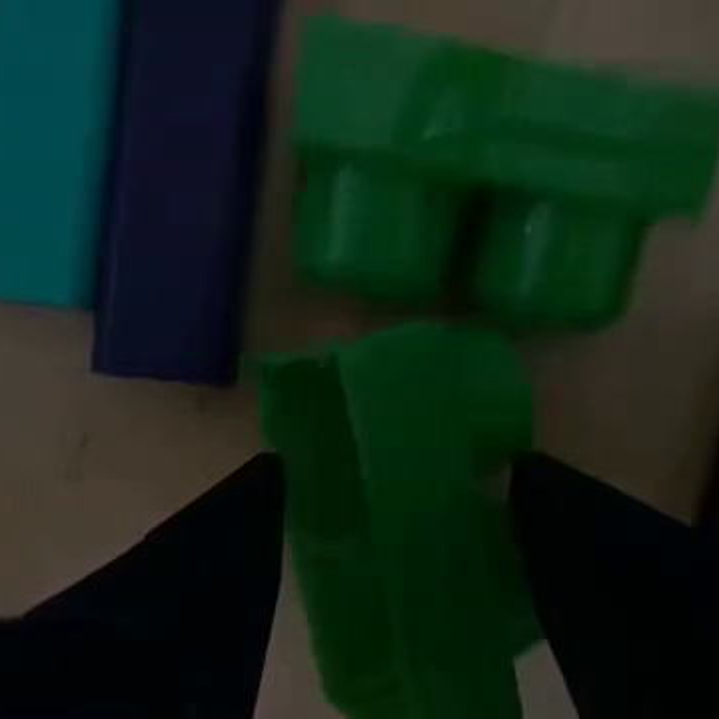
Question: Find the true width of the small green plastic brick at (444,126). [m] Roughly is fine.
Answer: approximately 0.04 m

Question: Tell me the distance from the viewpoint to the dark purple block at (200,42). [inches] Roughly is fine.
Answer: approximately 4 in

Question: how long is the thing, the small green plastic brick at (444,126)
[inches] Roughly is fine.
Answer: approximately 2 in

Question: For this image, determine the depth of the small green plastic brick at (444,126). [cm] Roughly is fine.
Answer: approximately 9 cm

